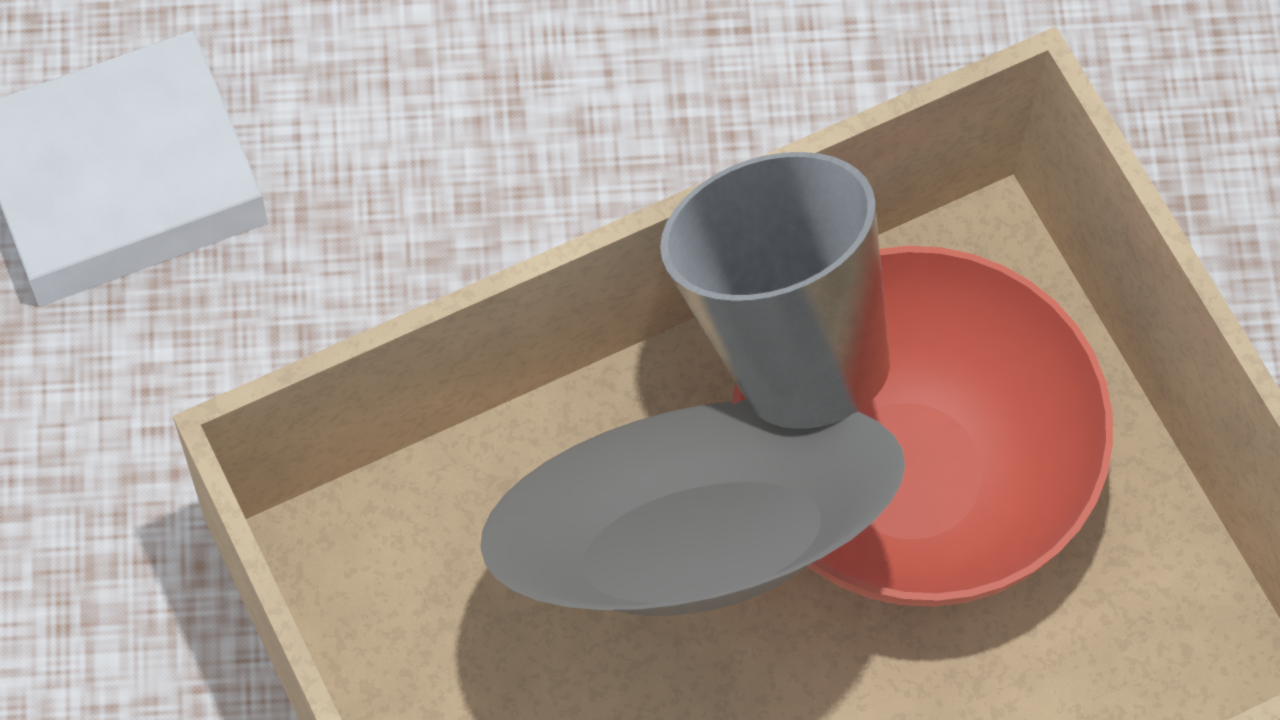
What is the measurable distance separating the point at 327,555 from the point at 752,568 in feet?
0.72

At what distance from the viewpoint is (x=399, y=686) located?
136.0 cm

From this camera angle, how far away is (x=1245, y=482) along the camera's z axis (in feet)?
4.42

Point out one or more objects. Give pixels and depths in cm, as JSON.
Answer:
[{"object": "box", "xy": [122, 168], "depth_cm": 142.3}, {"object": "plate", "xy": [689, 510], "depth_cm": 130.6}]

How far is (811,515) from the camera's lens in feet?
4.20

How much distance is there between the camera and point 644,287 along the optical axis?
137.0cm

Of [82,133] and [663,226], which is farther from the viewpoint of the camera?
[82,133]

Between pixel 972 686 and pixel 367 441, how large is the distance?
0.904 feet

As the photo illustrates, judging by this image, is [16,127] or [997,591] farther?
[16,127]

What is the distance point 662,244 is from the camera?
1288mm

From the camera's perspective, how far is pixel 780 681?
136.3 cm

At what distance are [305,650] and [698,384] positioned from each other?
252 mm

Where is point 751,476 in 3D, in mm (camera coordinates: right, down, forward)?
(45, 47, 1319)

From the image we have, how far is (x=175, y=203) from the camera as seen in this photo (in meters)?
1.42

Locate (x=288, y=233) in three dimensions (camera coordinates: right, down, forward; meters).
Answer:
(-0.156, -0.056, 1.444)

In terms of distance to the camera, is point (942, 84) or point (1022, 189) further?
point (1022, 189)

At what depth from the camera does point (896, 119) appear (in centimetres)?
133.9

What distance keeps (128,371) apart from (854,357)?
334 millimetres
